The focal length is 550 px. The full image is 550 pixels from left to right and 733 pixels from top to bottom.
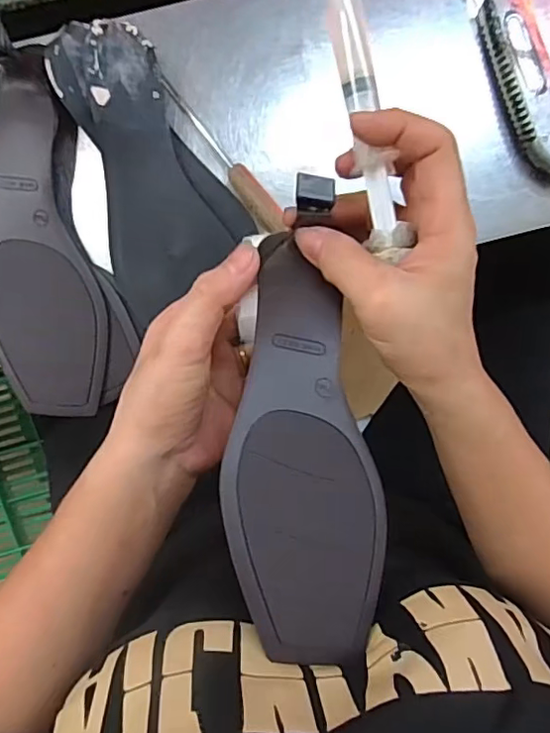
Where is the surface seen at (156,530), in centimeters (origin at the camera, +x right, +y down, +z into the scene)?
(-6.6, 9.3, 30.5)

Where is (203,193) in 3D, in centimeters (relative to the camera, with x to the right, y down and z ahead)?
(-4.6, -11.2, 38.2)

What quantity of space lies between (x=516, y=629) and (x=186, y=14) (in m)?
0.419

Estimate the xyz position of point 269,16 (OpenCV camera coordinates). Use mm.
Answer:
(-3, -233, 399)

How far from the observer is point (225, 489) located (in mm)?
244

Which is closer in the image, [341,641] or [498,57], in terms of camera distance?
[341,641]

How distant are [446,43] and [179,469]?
0.337 meters

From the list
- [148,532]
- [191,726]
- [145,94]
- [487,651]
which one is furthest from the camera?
[145,94]

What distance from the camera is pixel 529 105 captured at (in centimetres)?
37.7

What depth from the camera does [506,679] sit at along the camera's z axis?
0.689 feet

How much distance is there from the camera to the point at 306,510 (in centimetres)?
25.2

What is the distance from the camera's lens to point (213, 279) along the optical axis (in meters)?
0.271

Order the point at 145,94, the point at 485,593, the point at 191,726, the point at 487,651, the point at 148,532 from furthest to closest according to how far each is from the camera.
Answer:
the point at 145,94 → the point at 148,532 → the point at 485,593 → the point at 487,651 → the point at 191,726

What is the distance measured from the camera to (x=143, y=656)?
0.230 m

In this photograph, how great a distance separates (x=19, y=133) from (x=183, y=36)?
0.409 feet

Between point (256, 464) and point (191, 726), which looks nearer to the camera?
point (191, 726)

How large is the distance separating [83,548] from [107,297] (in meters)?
0.173

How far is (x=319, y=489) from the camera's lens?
256 millimetres

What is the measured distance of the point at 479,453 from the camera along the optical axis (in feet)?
0.975

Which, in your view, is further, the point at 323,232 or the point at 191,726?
the point at 323,232

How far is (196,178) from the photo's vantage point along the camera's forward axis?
1.254 ft

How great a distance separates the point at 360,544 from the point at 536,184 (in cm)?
29.6

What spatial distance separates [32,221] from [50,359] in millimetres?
88
